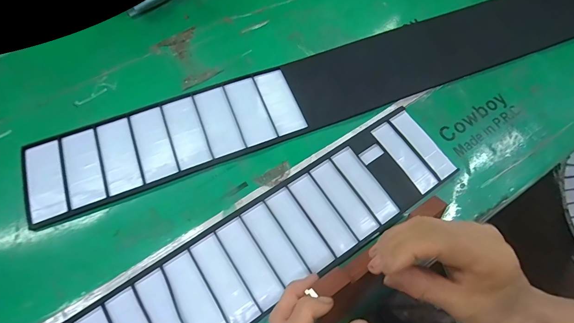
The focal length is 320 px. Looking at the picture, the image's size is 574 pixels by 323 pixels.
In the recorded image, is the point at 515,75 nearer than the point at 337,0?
Yes

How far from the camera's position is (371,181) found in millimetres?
347

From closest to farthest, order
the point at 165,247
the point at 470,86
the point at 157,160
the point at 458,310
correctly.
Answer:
the point at 458,310 → the point at 165,247 → the point at 157,160 → the point at 470,86

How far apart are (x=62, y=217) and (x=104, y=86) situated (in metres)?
0.159

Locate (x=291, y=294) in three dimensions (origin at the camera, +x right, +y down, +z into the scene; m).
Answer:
(0.004, 0.101, 0.246)

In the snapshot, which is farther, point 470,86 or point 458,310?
point 470,86

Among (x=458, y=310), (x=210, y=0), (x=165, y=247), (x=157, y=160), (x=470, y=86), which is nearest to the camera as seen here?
(x=458, y=310)

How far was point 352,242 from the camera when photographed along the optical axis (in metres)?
0.322

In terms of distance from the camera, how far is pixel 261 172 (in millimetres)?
350

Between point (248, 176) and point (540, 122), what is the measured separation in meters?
0.350

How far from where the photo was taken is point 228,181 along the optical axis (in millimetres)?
346

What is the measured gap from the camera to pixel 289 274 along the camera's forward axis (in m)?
0.308

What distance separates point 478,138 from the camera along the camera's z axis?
0.366 metres

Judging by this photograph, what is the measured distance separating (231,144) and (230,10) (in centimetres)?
20.4

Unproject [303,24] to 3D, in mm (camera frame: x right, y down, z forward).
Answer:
(23, -185, 436)

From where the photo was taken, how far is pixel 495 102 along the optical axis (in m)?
0.382

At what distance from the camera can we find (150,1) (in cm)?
43.4

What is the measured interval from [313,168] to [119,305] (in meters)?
0.224

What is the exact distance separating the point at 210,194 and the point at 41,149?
195 millimetres

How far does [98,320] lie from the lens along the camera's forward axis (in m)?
0.294

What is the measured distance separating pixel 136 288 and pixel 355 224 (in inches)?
8.49

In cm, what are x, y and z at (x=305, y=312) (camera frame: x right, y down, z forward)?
(1.2, 9.7, 20.7)

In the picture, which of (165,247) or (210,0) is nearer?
(165,247)
